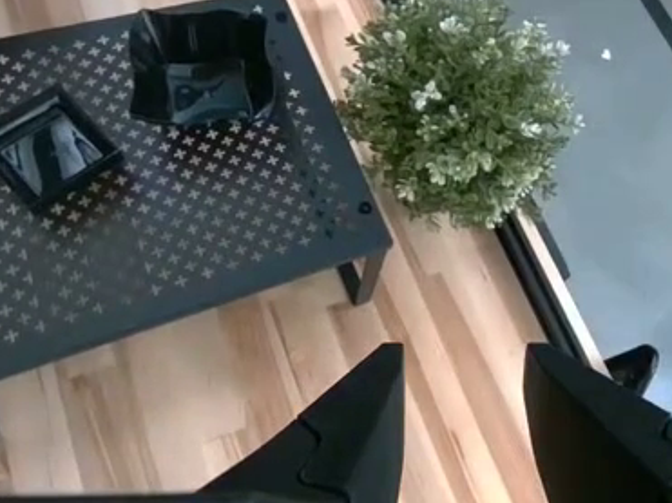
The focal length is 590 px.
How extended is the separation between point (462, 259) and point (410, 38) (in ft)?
0.736

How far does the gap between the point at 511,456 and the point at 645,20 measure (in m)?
1.894

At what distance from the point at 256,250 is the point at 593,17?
1.889 m

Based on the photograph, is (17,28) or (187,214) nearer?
(187,214)

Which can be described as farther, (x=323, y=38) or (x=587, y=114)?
(x=587, y=114)

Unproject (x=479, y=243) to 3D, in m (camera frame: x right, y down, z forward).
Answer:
(0.142, -0.008, 0.567)

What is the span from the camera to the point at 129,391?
50.0 centimetres

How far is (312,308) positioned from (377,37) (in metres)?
0.236

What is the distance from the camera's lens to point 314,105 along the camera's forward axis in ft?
1.417

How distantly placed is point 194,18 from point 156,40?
30 mm

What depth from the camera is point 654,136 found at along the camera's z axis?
1.680 m

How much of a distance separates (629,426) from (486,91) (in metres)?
0.366

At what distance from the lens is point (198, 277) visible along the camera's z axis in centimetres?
38.0

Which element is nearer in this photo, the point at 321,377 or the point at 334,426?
the point at 334,426

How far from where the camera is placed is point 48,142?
39.4 cm

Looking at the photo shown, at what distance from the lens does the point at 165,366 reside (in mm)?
509

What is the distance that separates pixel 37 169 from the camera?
1.273 feet

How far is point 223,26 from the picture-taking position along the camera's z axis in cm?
42.2

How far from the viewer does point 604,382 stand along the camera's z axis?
81mm

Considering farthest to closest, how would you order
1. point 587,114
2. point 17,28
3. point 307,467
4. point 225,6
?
point 587,114, point 17,28, point 225,6, point 307,467

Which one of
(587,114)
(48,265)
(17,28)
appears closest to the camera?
(48,265)

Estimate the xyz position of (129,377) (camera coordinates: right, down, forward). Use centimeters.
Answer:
(-16.7, 10.4, 50.4)

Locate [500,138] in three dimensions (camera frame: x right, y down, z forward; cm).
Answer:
(11.8, -8.0, 40.8)
